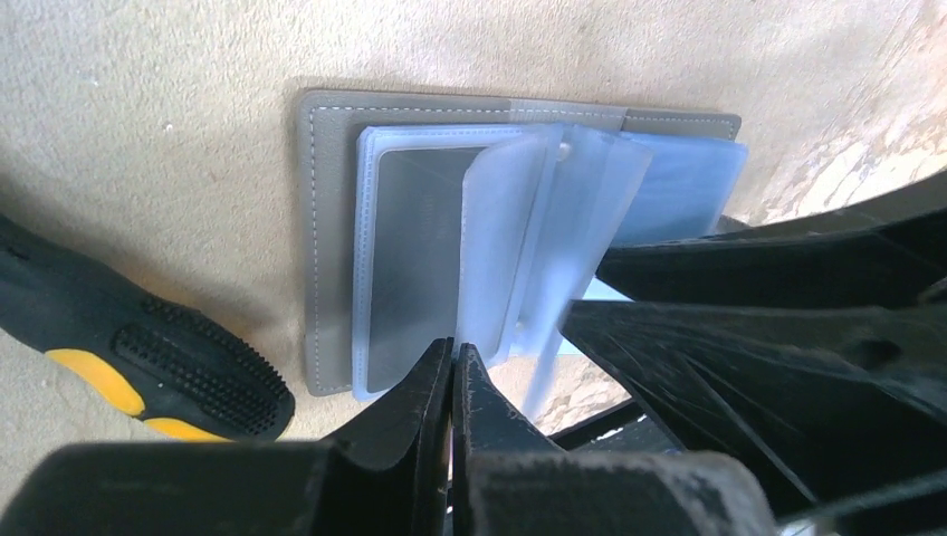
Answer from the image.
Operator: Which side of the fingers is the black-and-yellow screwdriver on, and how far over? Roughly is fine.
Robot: Approximately 67 millimeters to the left.
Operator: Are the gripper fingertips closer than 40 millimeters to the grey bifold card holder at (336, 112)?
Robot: No
